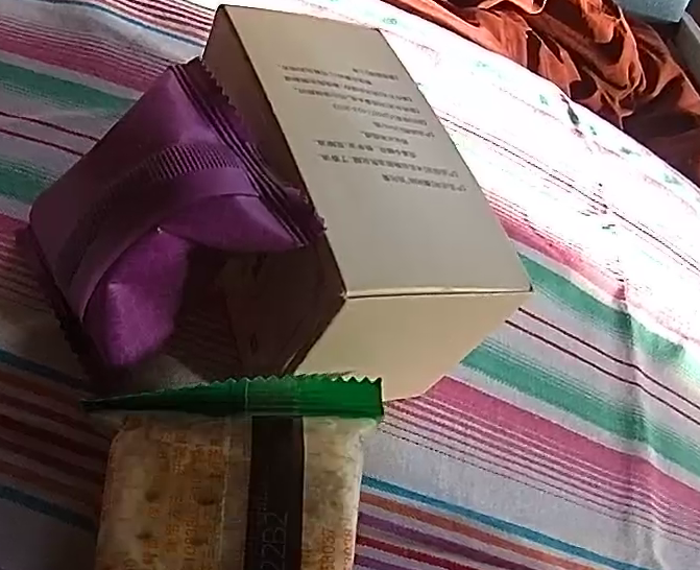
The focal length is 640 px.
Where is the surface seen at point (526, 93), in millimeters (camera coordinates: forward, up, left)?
(315, 101, -93)

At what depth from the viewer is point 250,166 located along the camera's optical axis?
4.99 inches

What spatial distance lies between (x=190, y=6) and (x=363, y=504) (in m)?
0.206

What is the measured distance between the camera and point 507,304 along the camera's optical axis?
13.8cm

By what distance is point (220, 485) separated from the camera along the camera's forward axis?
10.6cm

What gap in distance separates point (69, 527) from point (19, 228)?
81mm

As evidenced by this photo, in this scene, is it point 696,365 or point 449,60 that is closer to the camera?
point 696,365

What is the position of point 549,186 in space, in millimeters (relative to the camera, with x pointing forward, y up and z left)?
(267, 45, -87)

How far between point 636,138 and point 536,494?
0.444 metres

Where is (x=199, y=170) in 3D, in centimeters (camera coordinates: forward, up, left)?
(11.9, 2.2, 2.8)

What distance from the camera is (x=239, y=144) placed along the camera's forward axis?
13.0cm

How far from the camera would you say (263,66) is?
0.144 m

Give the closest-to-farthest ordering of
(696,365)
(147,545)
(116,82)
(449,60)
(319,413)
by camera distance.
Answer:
(147,545) → (319,413) → (116,82) → (696,365) → (449,60)

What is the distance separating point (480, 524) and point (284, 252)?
8.7cm

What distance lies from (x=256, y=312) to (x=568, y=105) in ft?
0.858

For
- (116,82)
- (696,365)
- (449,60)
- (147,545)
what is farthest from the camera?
(449,60)

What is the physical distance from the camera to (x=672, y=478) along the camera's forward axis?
0.658 feet

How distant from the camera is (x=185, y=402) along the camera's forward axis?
113mm

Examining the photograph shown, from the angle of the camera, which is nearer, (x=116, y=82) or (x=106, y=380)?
(x=106, y=380)

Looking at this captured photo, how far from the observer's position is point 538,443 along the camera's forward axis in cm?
18.1

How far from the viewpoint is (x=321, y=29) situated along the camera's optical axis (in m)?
0.168

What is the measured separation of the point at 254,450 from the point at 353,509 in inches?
0.82

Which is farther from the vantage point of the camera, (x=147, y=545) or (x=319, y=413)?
(x=319, y=413)
